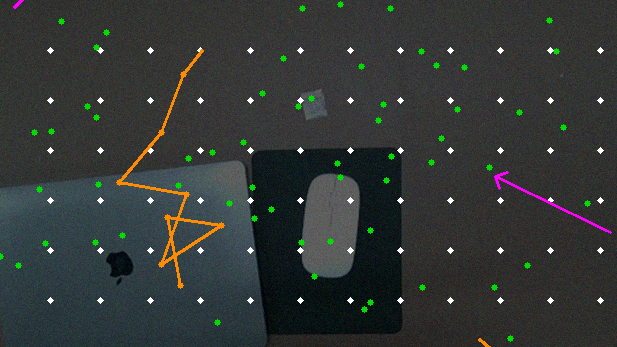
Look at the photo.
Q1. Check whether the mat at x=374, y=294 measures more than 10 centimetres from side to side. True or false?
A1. True.

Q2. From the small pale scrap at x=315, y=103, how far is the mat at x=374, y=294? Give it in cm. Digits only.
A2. 21.9

